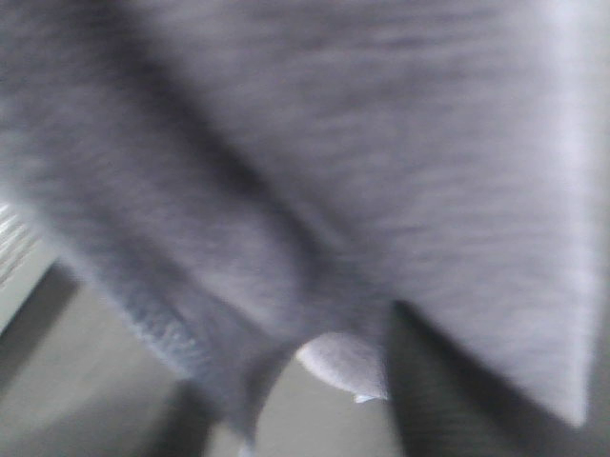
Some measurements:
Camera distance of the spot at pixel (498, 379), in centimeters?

8.3

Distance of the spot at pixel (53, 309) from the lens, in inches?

14.4

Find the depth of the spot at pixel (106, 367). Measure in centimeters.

32.7

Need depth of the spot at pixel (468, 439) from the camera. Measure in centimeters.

7.5

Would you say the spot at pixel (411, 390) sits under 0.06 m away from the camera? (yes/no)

no

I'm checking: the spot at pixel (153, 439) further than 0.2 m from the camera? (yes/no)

no

